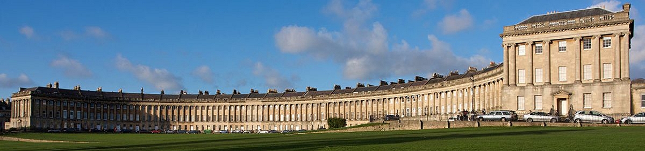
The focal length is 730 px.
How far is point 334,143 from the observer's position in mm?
33375

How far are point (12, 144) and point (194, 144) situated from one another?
91.7 feet

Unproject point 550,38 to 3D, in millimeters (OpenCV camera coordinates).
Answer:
(20358, -3333, 65500)

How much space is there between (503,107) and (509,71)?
131 inches

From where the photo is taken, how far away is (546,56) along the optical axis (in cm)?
6550

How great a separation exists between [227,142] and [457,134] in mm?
13947

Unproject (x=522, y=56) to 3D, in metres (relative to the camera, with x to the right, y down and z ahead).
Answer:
(18.29, -1.74, 67.06)

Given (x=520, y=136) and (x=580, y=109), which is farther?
(x=580, y=109)

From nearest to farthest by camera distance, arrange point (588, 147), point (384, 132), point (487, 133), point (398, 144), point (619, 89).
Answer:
point (588, 147), point (398, 144), point (487, 133), point (384, 132), point (619, 89)

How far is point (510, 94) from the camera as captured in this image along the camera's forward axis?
66.8 meters

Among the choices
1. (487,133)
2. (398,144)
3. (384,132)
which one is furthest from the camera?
(384,132)

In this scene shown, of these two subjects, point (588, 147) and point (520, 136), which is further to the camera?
point (520, 136)

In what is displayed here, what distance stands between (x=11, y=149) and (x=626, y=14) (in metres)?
49.0

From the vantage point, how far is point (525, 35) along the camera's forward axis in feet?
219

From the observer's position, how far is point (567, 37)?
64.6 metres

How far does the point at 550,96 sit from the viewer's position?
64688 millimetres

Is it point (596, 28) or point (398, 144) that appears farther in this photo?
point (596, 28)

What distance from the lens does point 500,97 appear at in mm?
76688

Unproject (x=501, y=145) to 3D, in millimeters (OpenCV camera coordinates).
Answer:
(6592, 2587, 27078)

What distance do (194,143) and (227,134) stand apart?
34474 millimetres

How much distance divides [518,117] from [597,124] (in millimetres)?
9730

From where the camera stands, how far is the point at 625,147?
81.6 ft

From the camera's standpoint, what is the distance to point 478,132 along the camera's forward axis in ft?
135
